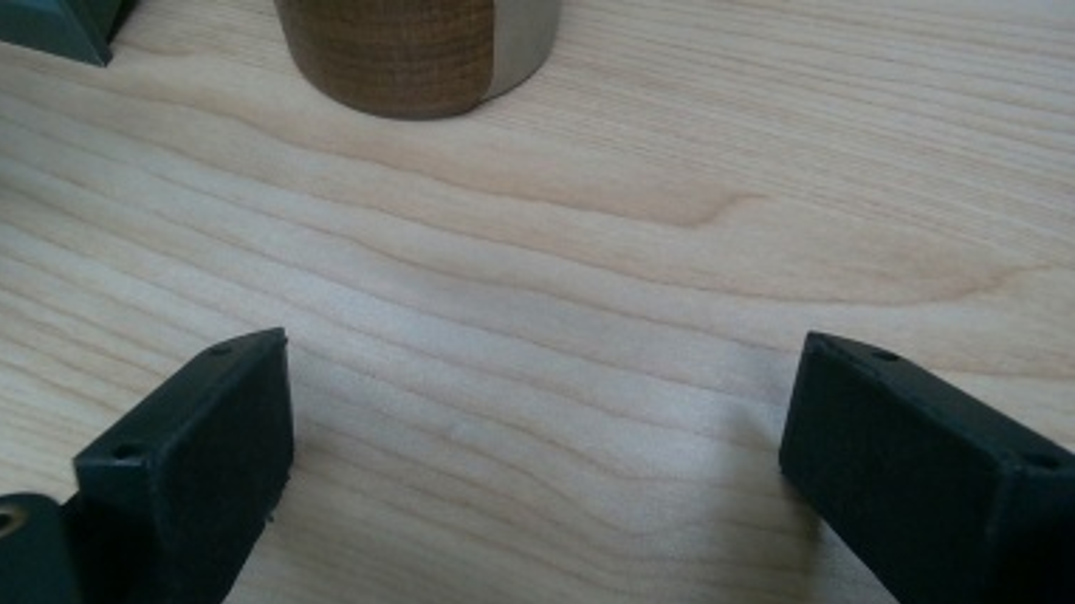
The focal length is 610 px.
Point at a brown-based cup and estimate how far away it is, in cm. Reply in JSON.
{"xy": [407, 46], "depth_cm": 11.8}
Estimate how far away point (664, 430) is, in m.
0.103
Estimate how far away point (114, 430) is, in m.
0.062
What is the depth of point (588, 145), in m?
0.132
